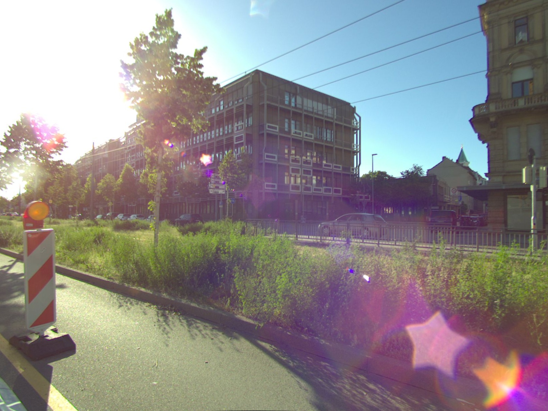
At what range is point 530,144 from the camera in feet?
79.3

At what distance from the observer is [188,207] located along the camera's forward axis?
6155 centimetres

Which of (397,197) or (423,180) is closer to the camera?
(397,197)

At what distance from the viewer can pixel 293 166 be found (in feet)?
167

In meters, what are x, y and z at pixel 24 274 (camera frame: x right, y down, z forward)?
(-5.81, 1.58, 7.71)

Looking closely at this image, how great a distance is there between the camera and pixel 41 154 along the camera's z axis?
15166mm

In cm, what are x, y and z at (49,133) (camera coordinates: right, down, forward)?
(-979, -307, 1441)

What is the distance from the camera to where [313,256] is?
1144 centimetres

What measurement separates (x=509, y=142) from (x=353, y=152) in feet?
123

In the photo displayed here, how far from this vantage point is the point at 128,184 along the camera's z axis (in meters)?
58.6

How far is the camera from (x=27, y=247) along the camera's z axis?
42.1 feet

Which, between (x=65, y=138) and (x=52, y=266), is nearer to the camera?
(x=52, y=266)

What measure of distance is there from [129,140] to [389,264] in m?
75.0

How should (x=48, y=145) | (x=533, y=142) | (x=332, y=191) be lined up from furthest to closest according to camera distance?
(x=332, y=191), (x=533, y=142), (x=48, y=145)

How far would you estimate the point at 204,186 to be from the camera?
45.2 m

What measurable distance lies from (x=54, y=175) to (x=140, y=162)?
198 ft

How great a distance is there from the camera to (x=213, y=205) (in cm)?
5593

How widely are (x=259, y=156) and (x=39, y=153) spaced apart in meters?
34.7

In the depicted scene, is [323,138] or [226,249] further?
[323,138]

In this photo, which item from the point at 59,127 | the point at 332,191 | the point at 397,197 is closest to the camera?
the point at 59,127

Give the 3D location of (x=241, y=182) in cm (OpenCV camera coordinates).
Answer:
(-217, -152, 2267)

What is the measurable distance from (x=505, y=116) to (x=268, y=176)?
1167 inches

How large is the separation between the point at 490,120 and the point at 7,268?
94.6 feet
